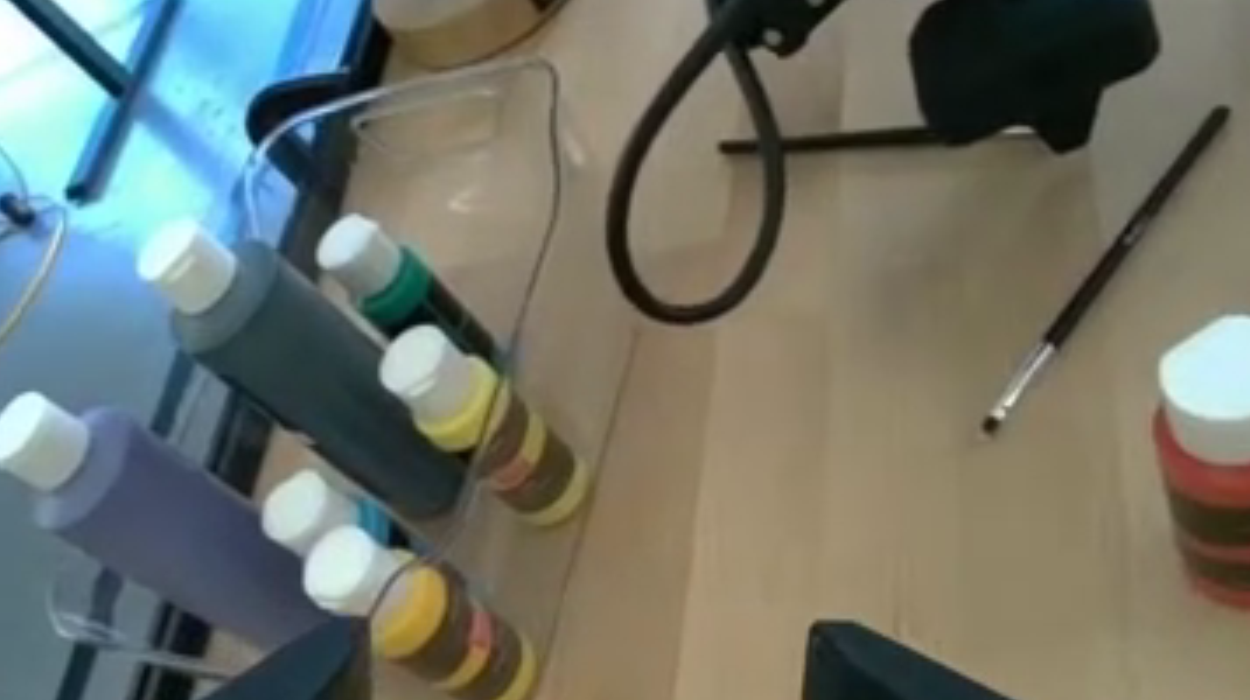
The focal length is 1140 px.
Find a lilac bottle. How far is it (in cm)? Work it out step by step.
Location: (131, 505)
Edge pixels: (124, 576), (192, 467)
Size in the image = √((192 - 124)² + (576 - 467)²) = 128 px
Physical size ≈ 4.6 cm
Distance = focal length · physical size / size in the image = 1140 · 4.6 / 128 = 41.0 cm
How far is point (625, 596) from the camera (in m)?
0.419
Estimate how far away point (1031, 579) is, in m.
0.343
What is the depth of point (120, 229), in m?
2.637
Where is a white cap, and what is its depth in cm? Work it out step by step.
Location: (1234, 369)
Edge pixels: (1232, 316), (1232, 463)
Size in the image = 463 - 316 = 147 px
Physical size ≈ 3.2 cm
Distance = focal length · physical size / size in the image = 1140 · 3.2 / 147 = 24.8 cm
